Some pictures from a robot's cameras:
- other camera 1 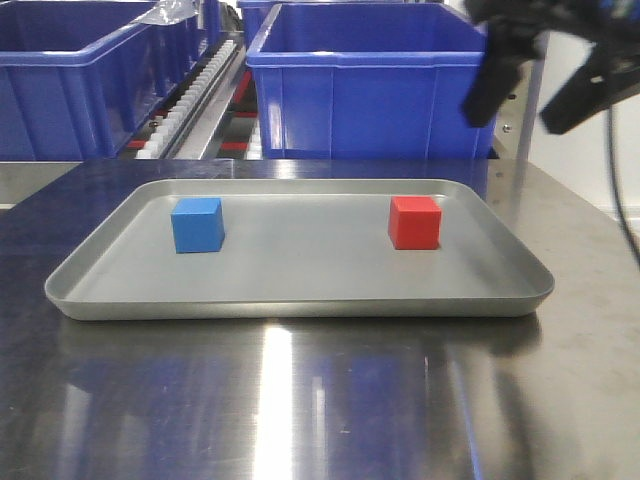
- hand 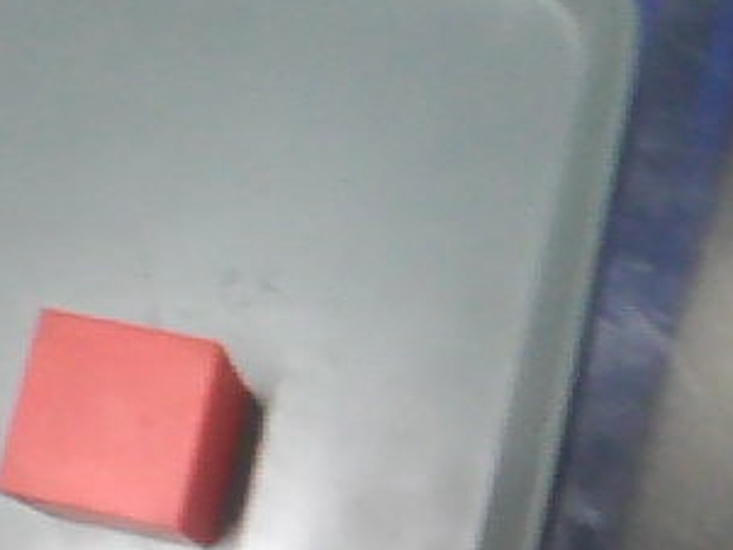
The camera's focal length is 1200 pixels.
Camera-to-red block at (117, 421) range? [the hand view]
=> ~214mm
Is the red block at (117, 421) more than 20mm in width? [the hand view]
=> yes
